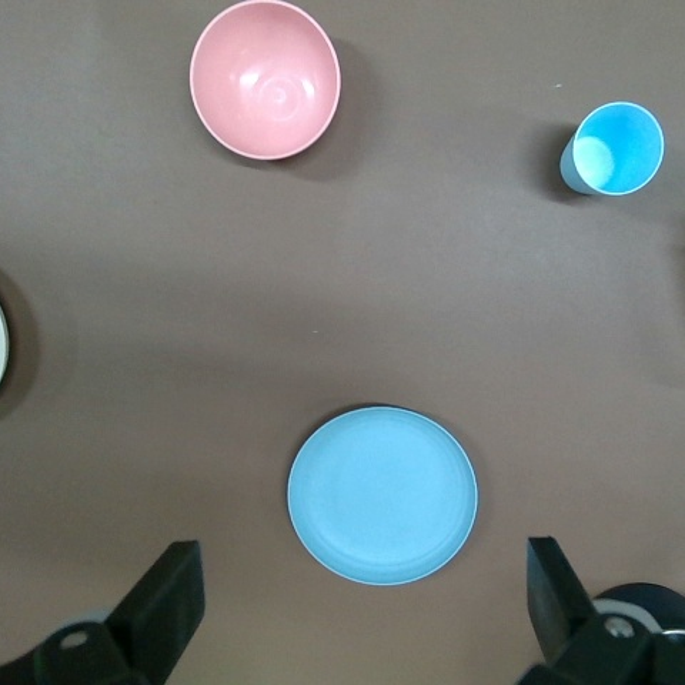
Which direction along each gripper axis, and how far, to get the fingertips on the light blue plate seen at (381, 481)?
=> left by 0.008 m; down by 0.139 m; forward by 0.424 m
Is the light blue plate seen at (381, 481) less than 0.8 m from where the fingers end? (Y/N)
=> Y
